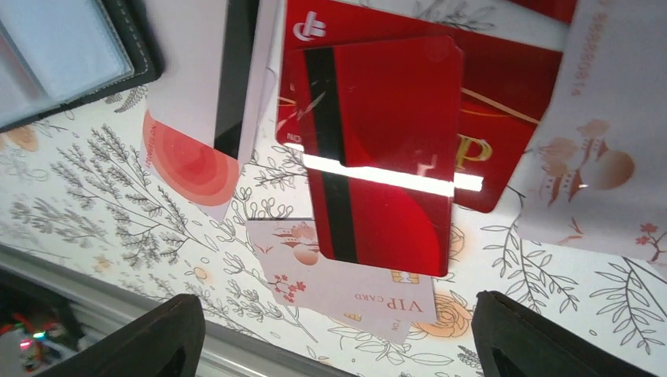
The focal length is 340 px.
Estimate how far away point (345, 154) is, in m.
0.126
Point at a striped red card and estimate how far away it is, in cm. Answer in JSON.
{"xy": [377, 158], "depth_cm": 12.2}
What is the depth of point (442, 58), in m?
0.099
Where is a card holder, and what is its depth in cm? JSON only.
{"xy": [55, 47], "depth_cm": 14.3}
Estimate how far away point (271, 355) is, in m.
0.217
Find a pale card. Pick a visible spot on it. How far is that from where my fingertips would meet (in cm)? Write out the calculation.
Where the fingertips would meet: at (341, 311), depth: about 9.5 cm
Pale card: at (354, 298), depth: about 16.2 cm
Forward = object depth - fingertip depth = 16.2 - 9.5 = 6.7 cm
Right of the fingertips: about 0.7 cm
Down from the fingertips: about 1.8 cm
Straight-line distance = sqrt(forward^2 + right^2 + down^2) = sqrt(6.7^2 + 0.7^2 + 1.8^2) = 7.0 cm
